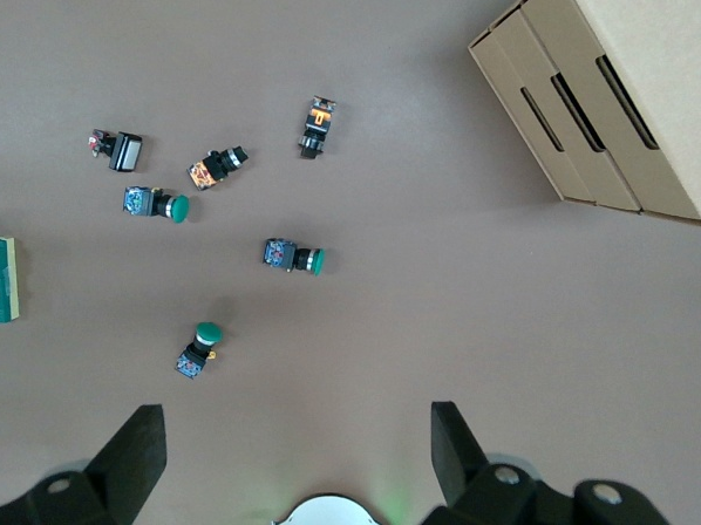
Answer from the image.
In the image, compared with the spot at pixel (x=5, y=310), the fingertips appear lower.
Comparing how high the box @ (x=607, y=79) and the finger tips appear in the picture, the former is higher.
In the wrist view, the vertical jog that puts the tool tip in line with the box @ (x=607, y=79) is 170 mm up.
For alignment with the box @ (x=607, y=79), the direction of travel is right.
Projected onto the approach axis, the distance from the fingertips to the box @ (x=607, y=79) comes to 220 mm.
